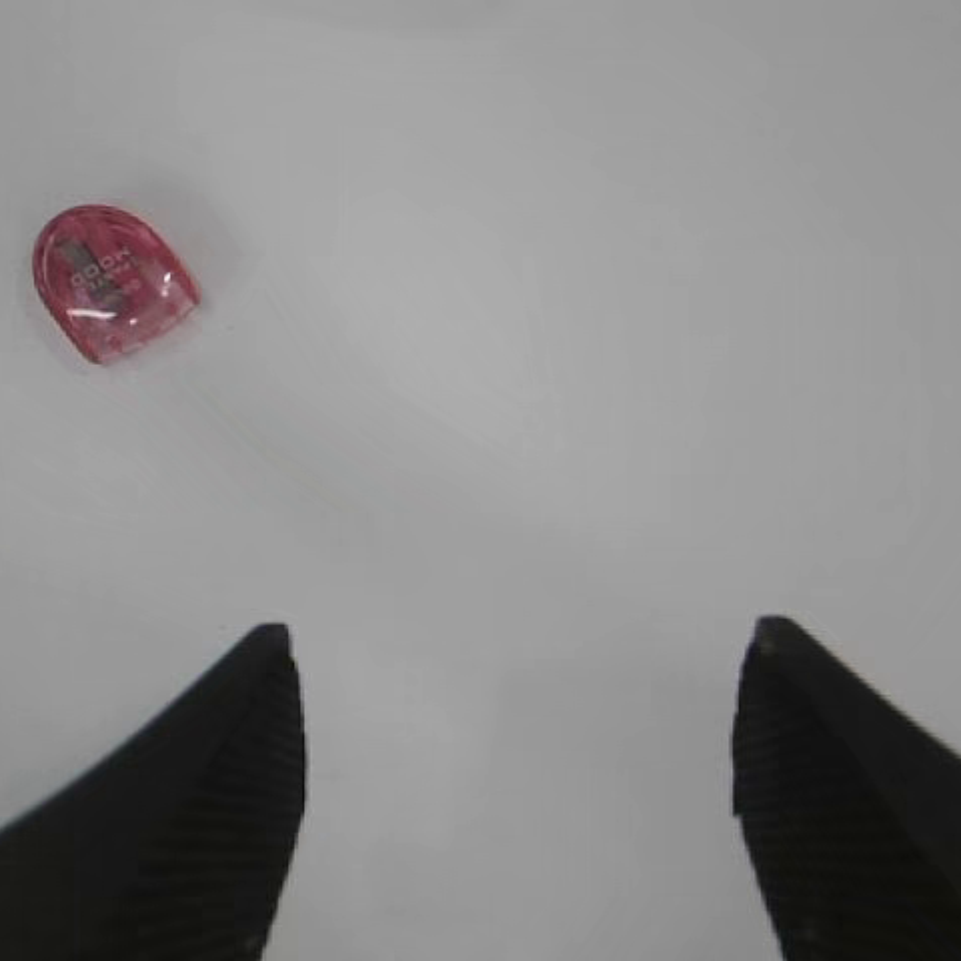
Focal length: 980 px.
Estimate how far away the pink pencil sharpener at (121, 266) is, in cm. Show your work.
Real size ≈ 3.6 cm
Opposite edges: (53, 316), (160, 239)
Size in pixels = sqrt((160 - 53)^2 + (316 - 239)^2) = 132 px
Depth = focal length * real size / size in pixels = 980 * 3.6 / 132 = 26.7 cm
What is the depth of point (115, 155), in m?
0.294
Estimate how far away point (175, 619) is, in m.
0.296
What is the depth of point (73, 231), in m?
0.275
